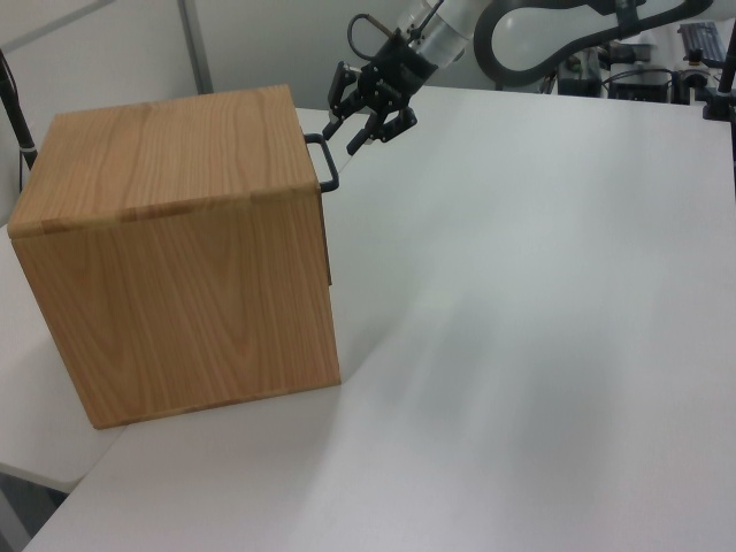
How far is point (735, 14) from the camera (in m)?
0.795
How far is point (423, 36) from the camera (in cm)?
87.4
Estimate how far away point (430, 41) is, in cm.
87.6
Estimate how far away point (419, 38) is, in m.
0.877
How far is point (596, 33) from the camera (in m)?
0.765
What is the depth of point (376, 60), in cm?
92.2
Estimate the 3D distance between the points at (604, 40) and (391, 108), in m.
0.298
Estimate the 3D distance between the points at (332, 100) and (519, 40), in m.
0.278
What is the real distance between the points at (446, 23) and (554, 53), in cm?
16.2
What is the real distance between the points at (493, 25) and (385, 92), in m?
0.211
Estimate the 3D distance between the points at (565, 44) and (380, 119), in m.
0.285
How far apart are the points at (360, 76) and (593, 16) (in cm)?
30.8
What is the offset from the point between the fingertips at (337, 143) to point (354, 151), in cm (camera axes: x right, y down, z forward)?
2.5, 1.1, 0.1
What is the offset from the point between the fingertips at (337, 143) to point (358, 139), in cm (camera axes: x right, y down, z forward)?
3.0, -0.4, -0.3
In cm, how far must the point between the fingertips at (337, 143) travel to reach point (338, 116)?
5.3
